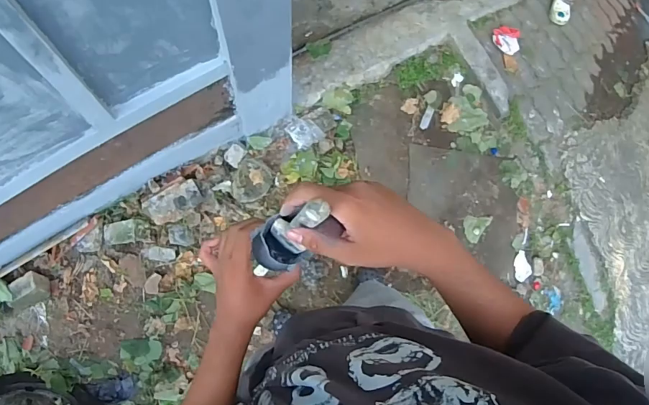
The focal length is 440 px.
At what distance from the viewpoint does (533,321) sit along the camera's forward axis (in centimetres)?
40.3

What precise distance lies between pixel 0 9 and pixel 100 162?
0.707m

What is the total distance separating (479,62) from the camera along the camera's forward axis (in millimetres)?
1729

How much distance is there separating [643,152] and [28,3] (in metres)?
2.487

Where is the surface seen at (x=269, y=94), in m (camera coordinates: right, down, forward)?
(-0.163, -0.324, 1.296)

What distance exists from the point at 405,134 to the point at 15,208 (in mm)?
1415

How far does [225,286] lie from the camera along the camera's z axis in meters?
0.532

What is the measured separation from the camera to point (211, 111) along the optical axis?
1265 mm

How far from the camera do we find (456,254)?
417 millimetres

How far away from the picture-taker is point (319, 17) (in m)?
1.686

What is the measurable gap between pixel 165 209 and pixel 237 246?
38.38 inches

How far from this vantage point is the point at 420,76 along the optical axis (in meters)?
1.720

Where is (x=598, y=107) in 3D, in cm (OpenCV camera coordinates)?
(135.7, -41.9, 181.6)

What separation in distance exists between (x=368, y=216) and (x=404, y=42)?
1.474 metres

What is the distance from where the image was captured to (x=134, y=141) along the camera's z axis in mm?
1166

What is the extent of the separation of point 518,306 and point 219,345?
0.357 m

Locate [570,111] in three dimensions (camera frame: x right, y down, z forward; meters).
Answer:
(1.161, -0.389, 1.792)

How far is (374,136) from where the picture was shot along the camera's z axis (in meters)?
1.658
